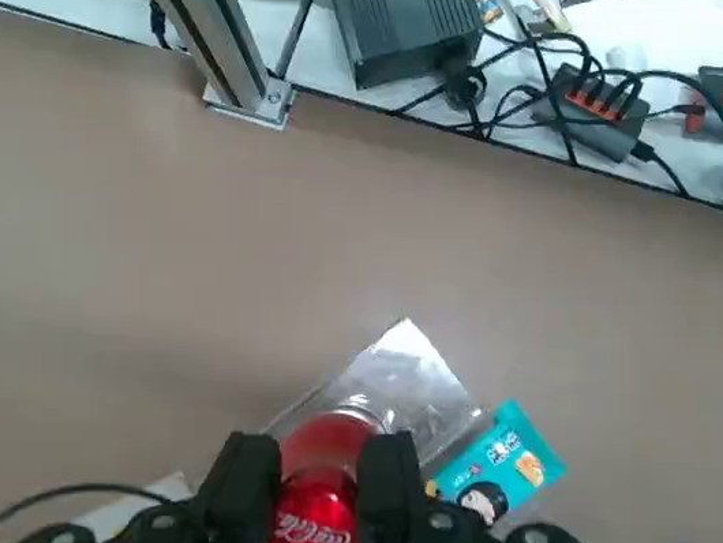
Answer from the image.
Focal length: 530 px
**Question:** Estimate, in the real 3D scene, the distance from the bottled Coca-Cola at <314, 517> to the spot at pixel <268, 334>. Roughly is fine.
**Answer:** ~365mm

**Question:** Taking depth into account, what's the distance between the spot at pixel <408, 401> and the spot at pixel <303, 94>? Roughly is fine.
**Answer:** ~339mm

**Question:** How far does the camera sit from the bottled Coca-Cola at <314, 517>? Roughly is fine.
**Answer:** ~128mm

**Question:** Going by depth from the camera, is the spot at pixel <408, 401> the nearer one relative to the spot at pixel <647, 175>? Write 1 for yes and 0 for no.
**Answer:** 1

**Question:** Distance from the spot at pixel <519, 164> to the spot at pixel <647, 175>? Roughly is fine.
**Answer:** ~122mm

**Question:** I'm wondering how far the spot at pixel <116, 90> is from the spot at pixel <405, 182>. Roughly is fine.
**Answer:** ~309mm

**Question:** What distance is the spot at pixel <268, 334> from the camera at? Roughly is fine.
**Answer:** ~485mm

